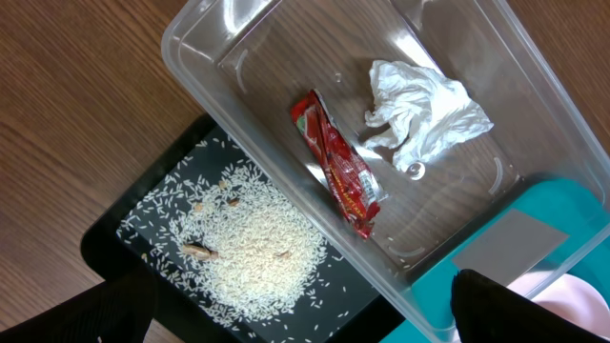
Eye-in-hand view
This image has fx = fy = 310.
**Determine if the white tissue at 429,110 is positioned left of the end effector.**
No.

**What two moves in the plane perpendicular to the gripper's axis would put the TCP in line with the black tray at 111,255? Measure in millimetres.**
left by 188, down by 130

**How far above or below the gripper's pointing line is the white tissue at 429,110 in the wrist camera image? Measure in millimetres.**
up by 9

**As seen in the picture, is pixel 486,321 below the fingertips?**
Yes.

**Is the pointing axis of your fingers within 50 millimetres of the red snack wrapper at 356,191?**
No.

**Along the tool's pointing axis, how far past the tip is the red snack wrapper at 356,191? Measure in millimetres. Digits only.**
180

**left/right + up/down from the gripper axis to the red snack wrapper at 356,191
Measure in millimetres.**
right by 47, down by 70

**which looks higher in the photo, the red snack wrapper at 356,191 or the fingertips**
The red snack wrapper at 356,191.

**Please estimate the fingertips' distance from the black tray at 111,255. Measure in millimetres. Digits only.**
279

